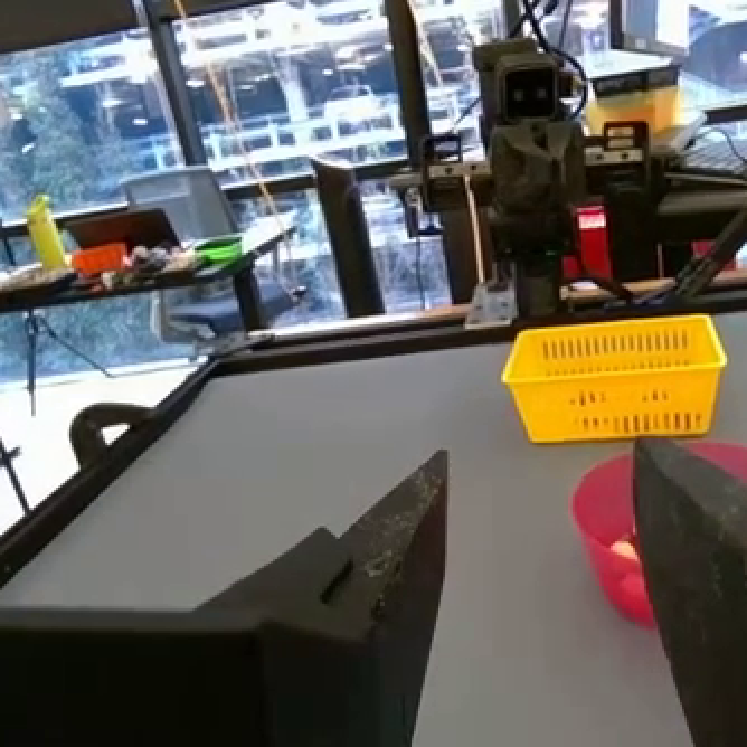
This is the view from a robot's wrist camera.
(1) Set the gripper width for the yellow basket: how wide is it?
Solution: approx. 14.4 cm
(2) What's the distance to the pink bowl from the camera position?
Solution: approx. 40.4 cm
